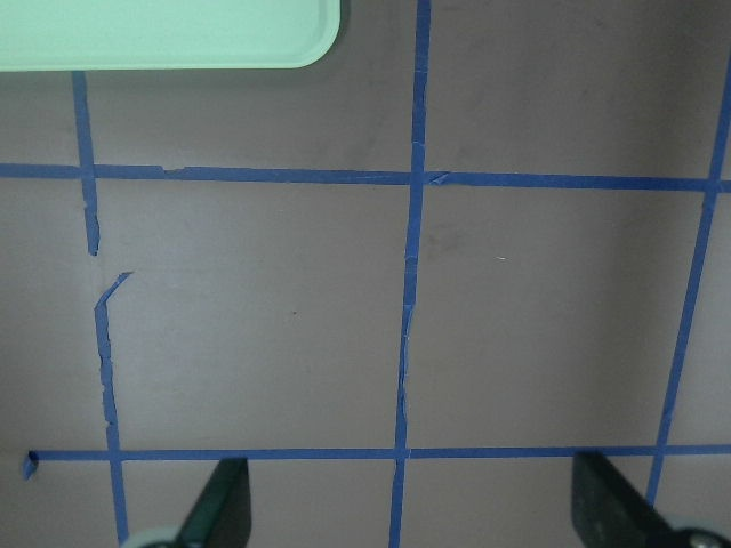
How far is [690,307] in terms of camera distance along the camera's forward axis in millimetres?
447

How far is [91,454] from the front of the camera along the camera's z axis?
0.449 m

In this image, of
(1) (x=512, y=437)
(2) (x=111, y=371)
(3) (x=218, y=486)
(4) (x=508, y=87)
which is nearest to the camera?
(3) (x=218, y=486)

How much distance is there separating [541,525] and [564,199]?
12.05 inches

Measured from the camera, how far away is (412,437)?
1.520 feet

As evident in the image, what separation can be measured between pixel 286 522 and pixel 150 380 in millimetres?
178

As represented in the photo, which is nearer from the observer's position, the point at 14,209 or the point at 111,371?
the point at 14,209

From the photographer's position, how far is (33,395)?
43.2 centimetres

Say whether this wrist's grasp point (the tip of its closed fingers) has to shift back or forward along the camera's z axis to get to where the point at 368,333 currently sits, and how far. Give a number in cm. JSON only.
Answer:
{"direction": "forward", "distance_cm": 27.5}

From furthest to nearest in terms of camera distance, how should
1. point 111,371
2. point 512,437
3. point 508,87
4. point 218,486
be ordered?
point 512,437 → point 111,371 → point 508,87 → point 218,486

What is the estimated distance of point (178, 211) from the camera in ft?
1.312

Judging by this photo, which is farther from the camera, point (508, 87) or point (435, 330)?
point (435, 330)

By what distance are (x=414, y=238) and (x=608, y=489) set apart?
304mm

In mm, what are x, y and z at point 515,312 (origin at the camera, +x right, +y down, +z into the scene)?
(123, 30, 438)

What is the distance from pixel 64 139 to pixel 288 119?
0.162 m

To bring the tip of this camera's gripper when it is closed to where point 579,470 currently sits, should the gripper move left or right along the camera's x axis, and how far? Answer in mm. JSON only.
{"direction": "right", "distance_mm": 44}

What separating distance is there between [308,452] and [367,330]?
0.404 feet

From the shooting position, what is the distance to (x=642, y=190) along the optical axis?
0.418 m

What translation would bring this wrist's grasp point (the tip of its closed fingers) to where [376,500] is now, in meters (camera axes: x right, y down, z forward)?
(-0.004, 0.145, 0.318)

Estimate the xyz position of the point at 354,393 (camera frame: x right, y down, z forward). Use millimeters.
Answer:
(-10, 99, 449)

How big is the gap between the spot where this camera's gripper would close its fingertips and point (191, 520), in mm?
69

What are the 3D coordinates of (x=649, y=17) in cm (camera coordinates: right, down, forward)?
(20.5, -18.8, 38.4)

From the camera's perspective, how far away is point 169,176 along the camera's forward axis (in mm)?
393

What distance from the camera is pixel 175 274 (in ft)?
1.353

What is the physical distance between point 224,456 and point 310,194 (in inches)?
9.36

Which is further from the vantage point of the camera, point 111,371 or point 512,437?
point 512,437

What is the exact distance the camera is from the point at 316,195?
0.403 metres
